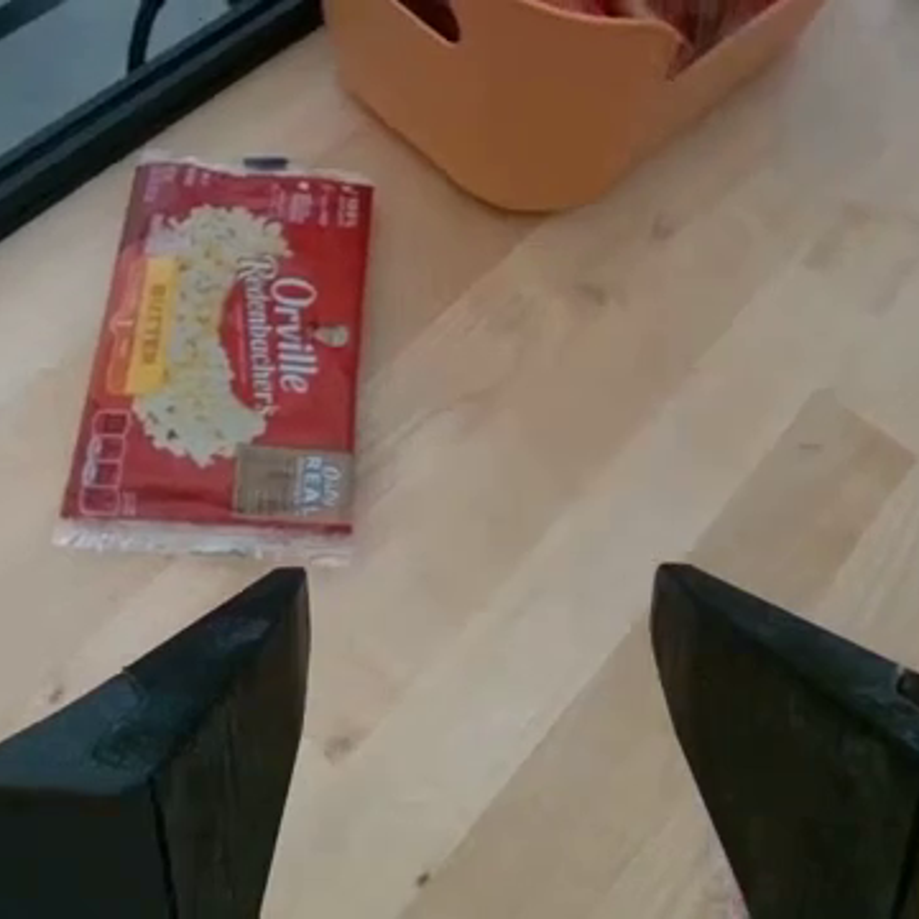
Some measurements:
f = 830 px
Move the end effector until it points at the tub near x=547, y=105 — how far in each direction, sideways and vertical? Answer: right by 4.0 cm / up by 7.8 cm
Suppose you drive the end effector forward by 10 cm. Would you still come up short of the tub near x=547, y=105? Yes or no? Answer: yes
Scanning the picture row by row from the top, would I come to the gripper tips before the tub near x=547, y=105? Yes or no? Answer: no
